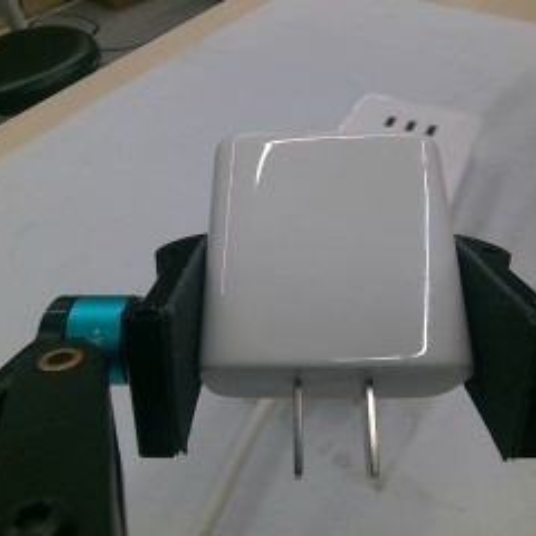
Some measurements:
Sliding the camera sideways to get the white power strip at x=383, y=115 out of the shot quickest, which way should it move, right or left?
left
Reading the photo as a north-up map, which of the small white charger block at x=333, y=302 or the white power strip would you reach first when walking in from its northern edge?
the white power strip
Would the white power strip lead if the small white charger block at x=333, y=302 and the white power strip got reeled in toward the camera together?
no
